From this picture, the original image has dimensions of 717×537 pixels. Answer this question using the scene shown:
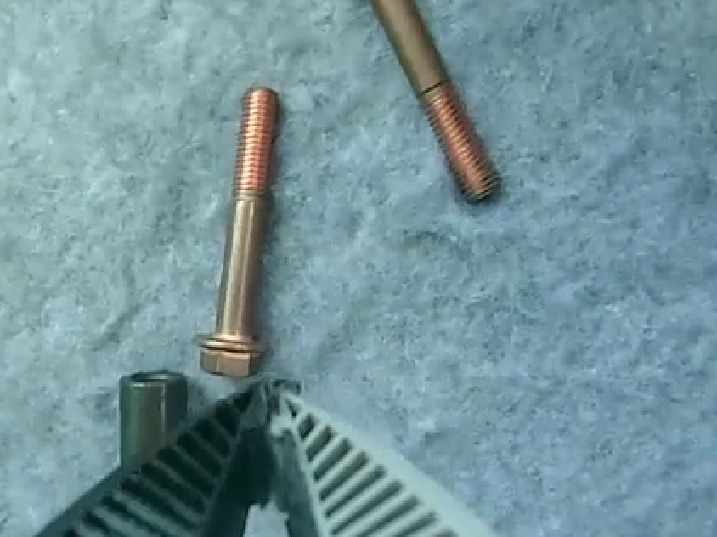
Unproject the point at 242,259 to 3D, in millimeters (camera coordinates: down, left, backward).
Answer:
(-2, 30, -197)

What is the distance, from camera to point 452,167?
0.644ft

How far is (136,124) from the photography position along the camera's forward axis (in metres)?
0.208

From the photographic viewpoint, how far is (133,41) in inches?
8.19

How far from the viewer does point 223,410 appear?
123 millimetres

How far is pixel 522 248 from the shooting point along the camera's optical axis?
0.198 m

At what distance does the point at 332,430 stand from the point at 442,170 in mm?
101

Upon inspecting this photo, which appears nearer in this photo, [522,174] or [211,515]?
[211,515]

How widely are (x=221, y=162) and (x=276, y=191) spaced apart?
1.7 cm

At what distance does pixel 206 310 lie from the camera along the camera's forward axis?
8.18 inches

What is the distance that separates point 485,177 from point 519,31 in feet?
0.125

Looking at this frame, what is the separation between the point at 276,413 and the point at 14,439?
131mm

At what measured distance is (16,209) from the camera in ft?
0.699

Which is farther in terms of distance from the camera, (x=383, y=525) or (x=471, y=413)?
(x=471, y=413)

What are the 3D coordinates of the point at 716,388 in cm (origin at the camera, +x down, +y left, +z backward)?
(2.9, -8.7, -19.5)

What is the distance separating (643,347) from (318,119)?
0.101 m

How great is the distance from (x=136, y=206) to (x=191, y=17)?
5.3cm

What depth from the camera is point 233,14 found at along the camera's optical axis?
0.671 ft

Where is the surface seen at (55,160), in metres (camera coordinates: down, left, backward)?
(-0.030, 0.086, -0.212)

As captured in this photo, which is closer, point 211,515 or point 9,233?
point 211,515

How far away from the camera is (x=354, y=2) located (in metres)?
0.201
